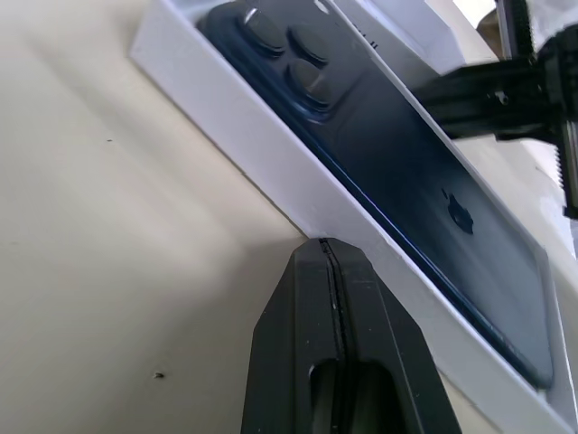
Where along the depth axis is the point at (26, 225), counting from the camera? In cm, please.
6.9 cm or so.
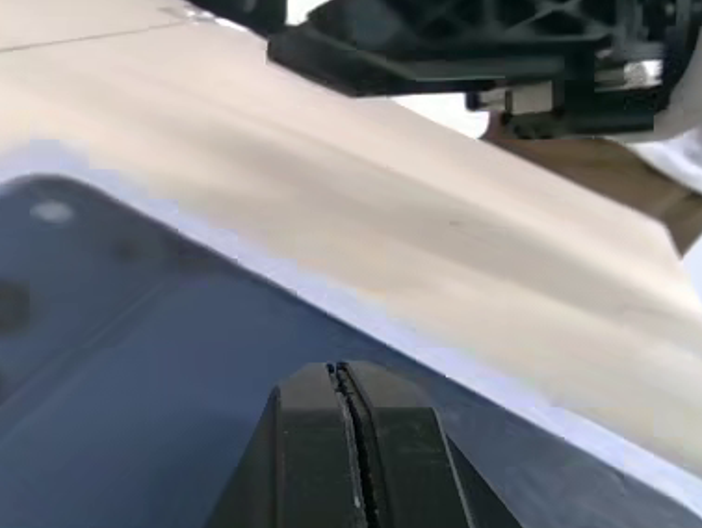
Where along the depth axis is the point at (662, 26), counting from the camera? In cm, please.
19.7 cm or so.
